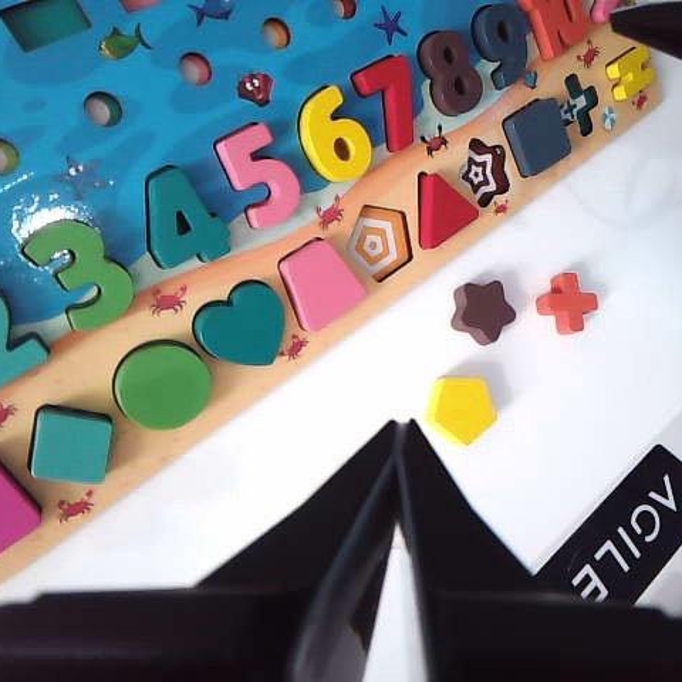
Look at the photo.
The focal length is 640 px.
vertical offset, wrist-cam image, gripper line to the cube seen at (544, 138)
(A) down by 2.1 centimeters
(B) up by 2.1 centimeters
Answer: (B) up by 2.1 centimeters
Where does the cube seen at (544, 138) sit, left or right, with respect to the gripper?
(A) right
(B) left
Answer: (A) right
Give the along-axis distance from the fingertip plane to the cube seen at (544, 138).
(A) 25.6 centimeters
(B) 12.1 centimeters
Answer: (A) 25.6 centimeters
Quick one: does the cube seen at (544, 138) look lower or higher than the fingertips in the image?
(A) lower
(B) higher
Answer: (B) higher
